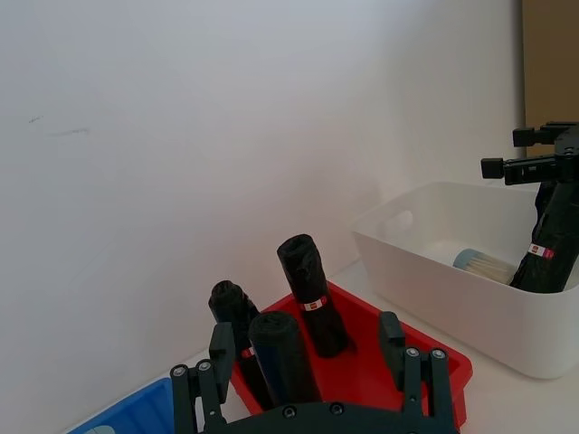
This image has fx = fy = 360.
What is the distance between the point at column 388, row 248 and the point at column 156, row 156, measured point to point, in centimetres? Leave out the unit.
31.8
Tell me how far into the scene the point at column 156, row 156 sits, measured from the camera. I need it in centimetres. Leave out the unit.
46.0
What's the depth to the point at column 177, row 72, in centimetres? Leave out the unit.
45.6
